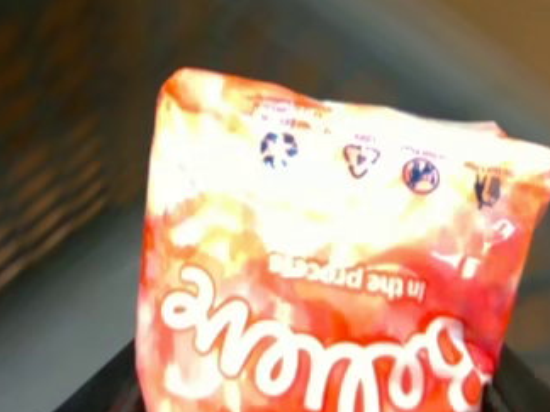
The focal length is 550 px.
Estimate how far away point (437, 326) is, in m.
0.07
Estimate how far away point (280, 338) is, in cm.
6.3
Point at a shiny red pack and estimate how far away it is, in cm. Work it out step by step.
Position in the image: (345, 214)
Edge pixels: (144, 250), (508, 318)
Size in pixels = √((508 - 144)² + (318 - 250)²) = 370 px
Actual size ≈ 4.6 cm
Depth = focal length × actual size / size in pixels = 550 × 4.6 / 370 = 6.8 cm
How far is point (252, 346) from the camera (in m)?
0.06
